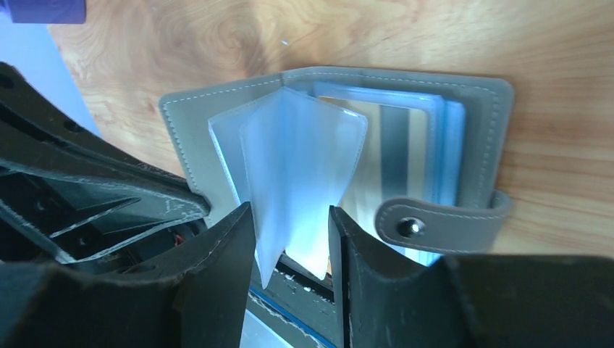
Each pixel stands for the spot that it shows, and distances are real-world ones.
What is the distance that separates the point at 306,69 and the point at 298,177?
0.05 meters

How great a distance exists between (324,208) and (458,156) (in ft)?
0.21

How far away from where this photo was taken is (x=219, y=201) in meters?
0.17

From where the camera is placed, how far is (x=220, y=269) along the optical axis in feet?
0.29

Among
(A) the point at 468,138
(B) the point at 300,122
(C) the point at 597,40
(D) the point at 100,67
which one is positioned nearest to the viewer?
(C) the point at 597,40

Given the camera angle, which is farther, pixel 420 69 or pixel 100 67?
pixel 100 67

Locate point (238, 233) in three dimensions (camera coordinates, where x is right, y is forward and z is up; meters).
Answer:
(-0.023, 0.110, -0.022)

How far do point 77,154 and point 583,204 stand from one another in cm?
21.2

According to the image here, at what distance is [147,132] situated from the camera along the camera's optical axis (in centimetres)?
38.9

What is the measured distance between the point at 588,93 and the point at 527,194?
0.04 metres

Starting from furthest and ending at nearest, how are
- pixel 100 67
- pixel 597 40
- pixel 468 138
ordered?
pixel 100 67 → pixel 468 138 → pixel 597 40

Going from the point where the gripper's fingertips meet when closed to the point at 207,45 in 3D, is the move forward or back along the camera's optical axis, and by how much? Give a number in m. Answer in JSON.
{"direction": "forward", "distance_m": 0.060}

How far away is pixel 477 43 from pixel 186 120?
120 mm

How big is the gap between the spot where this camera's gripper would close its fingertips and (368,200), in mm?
38

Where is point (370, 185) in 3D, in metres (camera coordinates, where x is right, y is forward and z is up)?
(0.031, 0.146, -0.006)

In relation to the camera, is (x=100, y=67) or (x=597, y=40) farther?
(x=100, y=67)

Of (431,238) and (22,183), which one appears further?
(22,183)

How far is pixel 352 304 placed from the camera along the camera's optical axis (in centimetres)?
7.3

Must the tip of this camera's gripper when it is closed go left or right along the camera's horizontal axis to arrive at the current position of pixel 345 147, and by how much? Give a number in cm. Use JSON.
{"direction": "right", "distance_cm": 2.4}

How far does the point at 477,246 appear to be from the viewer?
11.9 centimetres

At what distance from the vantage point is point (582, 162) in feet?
0.31

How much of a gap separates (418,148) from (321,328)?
0.730 ft

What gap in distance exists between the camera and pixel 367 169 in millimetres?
143

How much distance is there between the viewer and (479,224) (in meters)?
0.11

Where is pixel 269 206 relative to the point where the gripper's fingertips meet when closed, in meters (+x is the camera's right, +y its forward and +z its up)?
(-0.011, 0.003, 0.001)

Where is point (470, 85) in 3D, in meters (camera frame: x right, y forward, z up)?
(0.057, 0.105, 0.029)

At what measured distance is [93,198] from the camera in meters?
0.16
